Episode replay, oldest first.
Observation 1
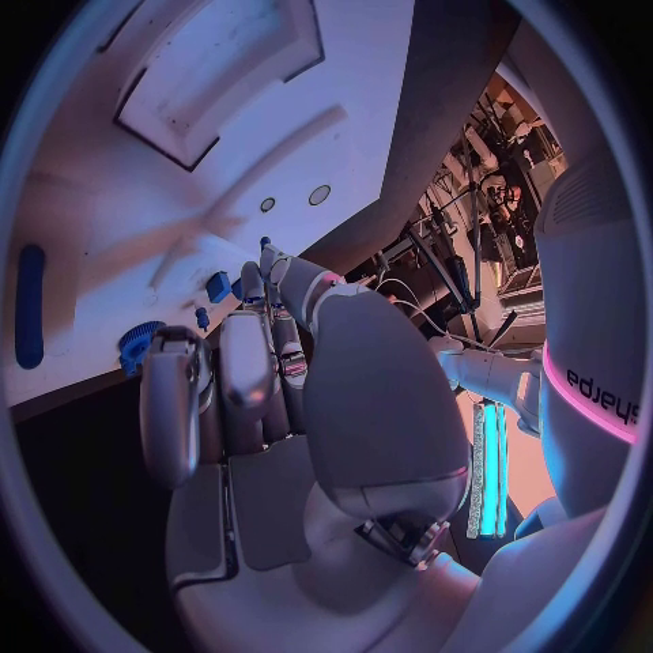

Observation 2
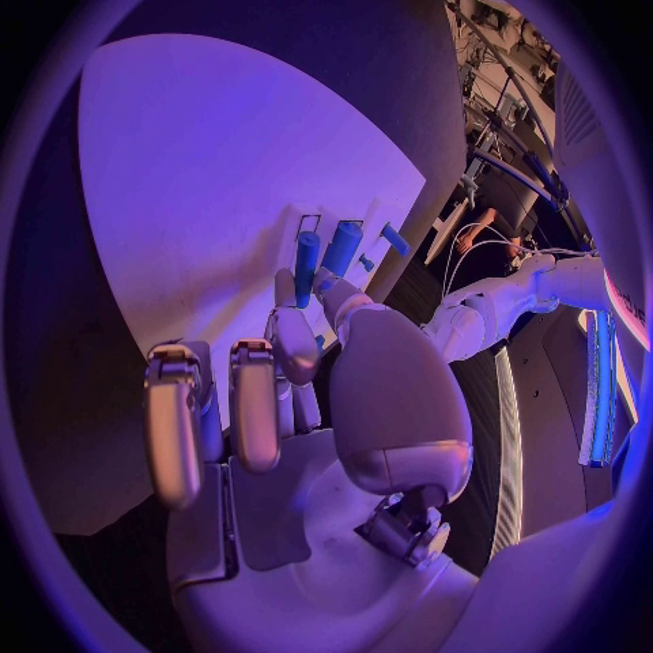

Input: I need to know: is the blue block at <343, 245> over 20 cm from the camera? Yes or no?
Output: No
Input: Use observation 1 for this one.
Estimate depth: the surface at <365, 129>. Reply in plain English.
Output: 10.8 cm.
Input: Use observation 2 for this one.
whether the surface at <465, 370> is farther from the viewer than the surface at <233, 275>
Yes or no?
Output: Yes
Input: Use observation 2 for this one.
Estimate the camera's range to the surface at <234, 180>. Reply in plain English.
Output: Maybe 7.5 cm.
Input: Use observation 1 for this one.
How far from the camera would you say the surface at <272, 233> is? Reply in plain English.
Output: I'd say 16.5 cm.
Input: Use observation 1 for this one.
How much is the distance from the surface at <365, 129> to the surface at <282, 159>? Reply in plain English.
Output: About 7.1 cm, straight-line.
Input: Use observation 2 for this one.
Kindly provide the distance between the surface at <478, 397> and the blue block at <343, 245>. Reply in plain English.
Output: Roughly 213.4 cm.
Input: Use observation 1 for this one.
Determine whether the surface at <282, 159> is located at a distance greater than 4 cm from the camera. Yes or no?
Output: Yes
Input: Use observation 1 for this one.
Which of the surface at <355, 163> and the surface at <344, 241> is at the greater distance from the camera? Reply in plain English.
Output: It's the surface at <344, 241>.
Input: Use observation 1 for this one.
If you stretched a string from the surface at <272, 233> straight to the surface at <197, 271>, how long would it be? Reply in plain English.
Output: I get 7.5 cm.
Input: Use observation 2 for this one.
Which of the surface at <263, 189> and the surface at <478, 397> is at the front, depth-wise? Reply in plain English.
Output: That's the surface at <263, 189>.
